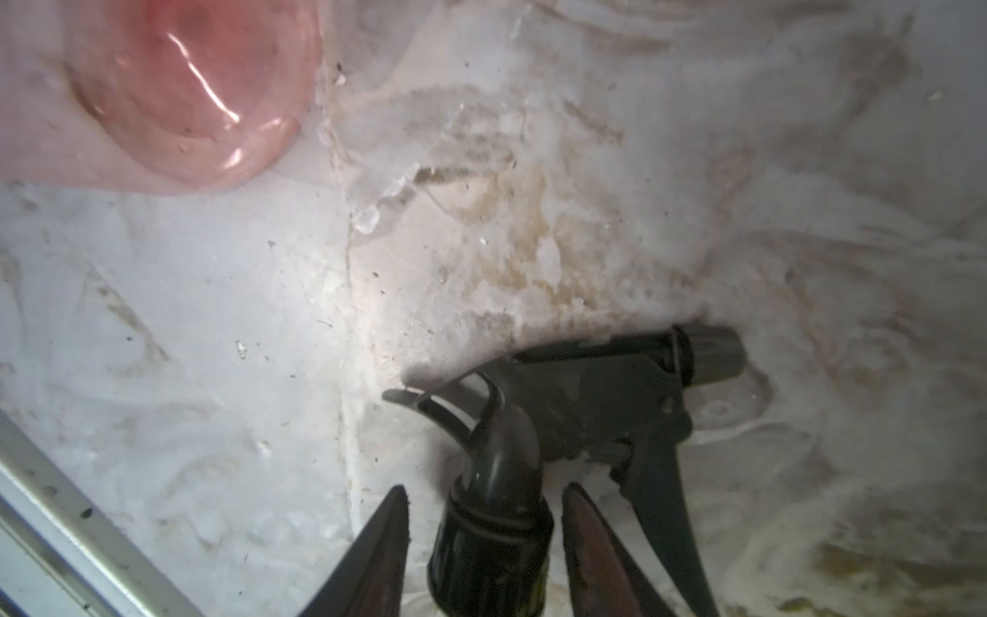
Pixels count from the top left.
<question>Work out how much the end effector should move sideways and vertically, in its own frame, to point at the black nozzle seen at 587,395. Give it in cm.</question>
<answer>Right by 2.6cm / up by 2.7cm</answer>
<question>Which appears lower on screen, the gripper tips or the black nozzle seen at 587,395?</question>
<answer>The gripper tips</answer>
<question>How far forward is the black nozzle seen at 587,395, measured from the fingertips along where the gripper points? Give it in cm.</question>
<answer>About 1.0cm</answer>
